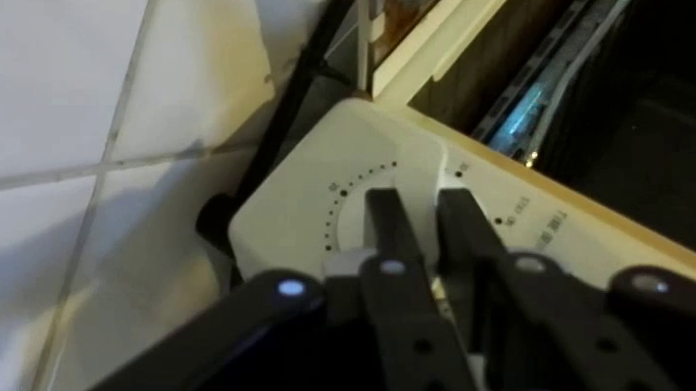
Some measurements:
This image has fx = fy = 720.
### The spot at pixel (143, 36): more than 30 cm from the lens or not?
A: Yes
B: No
B: No

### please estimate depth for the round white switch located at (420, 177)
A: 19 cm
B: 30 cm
A: 19 cm

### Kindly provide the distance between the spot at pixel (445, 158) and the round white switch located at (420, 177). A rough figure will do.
1 cm

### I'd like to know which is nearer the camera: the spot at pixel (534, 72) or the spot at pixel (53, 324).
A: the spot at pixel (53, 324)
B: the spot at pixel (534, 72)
A: the spot at pixel (53, 324)

